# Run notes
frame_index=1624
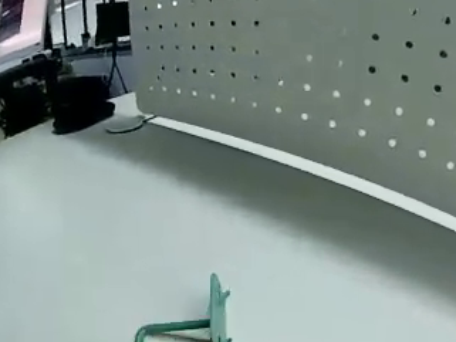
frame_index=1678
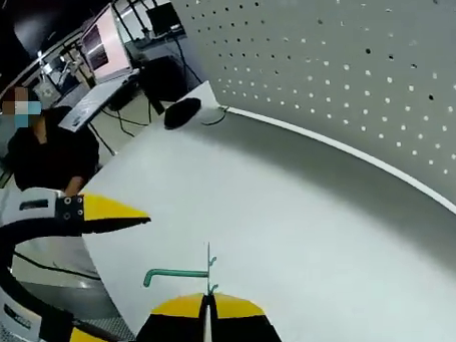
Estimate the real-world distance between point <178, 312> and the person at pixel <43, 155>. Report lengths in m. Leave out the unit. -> 0.905
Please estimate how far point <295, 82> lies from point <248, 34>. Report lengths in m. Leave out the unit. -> 0.090
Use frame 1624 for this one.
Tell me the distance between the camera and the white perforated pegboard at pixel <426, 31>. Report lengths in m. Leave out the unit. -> 0.159
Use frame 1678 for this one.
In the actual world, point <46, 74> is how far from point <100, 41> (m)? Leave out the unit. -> 5.559
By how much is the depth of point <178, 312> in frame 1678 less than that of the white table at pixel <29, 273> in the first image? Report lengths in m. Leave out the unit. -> 0.079
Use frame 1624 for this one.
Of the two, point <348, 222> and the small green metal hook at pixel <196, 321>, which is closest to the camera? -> small green metal hook at pixel <196, 321>
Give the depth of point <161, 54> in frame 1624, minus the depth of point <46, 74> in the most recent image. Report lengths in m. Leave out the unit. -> -3.202
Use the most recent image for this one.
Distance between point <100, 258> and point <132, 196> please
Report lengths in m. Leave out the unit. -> 0.124
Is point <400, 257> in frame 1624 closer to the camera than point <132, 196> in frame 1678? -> yes
